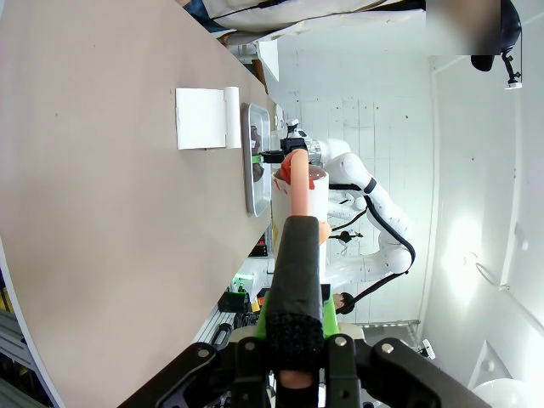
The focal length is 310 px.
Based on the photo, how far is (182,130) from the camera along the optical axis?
18.88 inches

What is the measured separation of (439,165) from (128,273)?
151.59 inches

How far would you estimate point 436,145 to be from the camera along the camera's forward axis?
3425mm

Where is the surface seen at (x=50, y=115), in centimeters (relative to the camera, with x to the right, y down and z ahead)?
(-19.8, -8.3, 21.8)

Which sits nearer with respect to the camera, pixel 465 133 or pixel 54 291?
pixel 54 291

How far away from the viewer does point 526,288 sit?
1657 millimetres

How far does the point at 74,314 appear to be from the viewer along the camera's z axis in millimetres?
244

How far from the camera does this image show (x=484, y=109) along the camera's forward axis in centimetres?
218.8

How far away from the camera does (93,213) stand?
0.284 meters

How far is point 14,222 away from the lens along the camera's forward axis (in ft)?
0.598

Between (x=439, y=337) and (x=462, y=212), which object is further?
(x=439, y=337)

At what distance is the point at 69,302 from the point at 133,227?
0.448ft

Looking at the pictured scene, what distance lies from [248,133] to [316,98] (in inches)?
121.75

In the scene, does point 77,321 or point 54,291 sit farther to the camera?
point 77,321

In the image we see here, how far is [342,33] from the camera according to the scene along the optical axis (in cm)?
304.3

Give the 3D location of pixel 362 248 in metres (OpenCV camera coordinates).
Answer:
(1.116, 0.495, 3.681)

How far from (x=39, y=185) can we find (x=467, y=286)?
3353 mm

